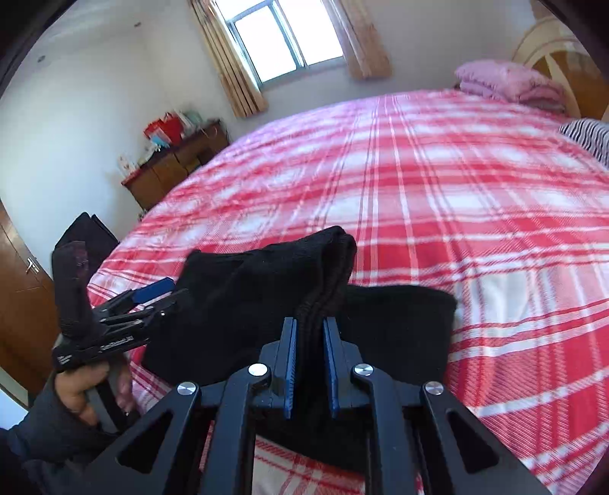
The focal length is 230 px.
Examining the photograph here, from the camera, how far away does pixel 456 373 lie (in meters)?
0.12

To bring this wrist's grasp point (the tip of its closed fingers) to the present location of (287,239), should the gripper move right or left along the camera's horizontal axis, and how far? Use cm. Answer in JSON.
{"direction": "left", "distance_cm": 2.6}

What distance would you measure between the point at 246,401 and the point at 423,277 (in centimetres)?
17.7

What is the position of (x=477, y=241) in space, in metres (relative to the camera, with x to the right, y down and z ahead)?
(0.168, -0.021, 0.185)

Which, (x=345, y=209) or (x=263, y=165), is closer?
(x=345, y=209)

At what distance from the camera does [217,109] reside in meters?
2.16

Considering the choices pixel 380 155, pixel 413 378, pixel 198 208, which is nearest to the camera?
pixel 413 378

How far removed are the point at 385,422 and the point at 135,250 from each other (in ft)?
2.28

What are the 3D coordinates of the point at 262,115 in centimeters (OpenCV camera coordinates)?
(-48.1, -158.8, 214.1)

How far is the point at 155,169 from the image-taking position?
63.11 inches

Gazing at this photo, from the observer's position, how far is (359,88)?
168.5cm

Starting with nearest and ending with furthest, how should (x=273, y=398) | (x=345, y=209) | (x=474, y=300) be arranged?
(x=273, y=398)
(x=474, y=300)
(x=345, y=209)

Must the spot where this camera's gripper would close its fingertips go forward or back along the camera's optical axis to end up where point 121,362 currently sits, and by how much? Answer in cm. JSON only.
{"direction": "forward", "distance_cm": 3.0}

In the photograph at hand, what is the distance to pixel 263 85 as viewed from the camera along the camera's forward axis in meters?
1.89

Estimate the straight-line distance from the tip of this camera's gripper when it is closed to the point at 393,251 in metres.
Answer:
0.14

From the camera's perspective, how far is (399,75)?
145.2 cm

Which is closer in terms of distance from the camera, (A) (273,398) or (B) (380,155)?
(A) (273,398)

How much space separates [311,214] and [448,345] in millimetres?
259

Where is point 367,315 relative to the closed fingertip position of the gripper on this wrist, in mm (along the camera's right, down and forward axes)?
(43, 2, 34)

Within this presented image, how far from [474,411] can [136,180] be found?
2.50m

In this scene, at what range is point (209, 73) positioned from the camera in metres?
1.82

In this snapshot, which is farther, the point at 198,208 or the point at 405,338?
the point at 198,208

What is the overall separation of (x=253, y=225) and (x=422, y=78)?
85.03 inches

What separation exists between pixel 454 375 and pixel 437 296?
0.192 feet

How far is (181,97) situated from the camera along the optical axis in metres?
2.07

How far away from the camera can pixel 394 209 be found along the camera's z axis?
0.28m

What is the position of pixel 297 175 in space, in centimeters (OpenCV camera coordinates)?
(-1.9, -18.4, 47.2)
